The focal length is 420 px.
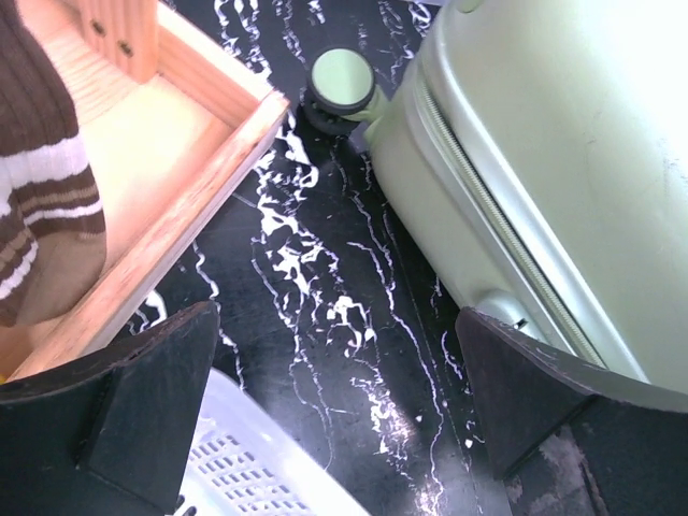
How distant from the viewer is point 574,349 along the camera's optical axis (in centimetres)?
25.0

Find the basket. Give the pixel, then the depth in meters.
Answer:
(269, 473), 0.175 meters

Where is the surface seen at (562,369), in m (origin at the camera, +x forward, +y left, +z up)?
(0.090, -0.047, -0.023)

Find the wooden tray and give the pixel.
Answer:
(204, 162)

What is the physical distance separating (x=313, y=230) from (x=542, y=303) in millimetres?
170

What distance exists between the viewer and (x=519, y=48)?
0.207m

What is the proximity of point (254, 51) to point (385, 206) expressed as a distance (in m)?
0.175

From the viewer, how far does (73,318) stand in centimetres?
20.1

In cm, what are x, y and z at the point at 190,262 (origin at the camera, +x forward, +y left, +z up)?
(28.3, 10.5, -0.1)

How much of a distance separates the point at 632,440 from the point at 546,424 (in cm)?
2.6

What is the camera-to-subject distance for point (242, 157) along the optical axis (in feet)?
0.868

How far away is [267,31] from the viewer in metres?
0.369

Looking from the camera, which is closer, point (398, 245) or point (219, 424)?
point (219, 424)

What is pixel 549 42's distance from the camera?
0.647ft

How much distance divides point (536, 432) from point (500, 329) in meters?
0.032

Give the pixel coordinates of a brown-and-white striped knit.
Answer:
[43,214]

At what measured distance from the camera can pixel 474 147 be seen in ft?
0.788

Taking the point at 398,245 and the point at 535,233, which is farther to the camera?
the point at 398,245

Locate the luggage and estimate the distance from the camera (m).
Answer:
[559,139], 0.210 m

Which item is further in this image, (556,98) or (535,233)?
(535,233)

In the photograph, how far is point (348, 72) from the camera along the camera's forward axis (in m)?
0.320
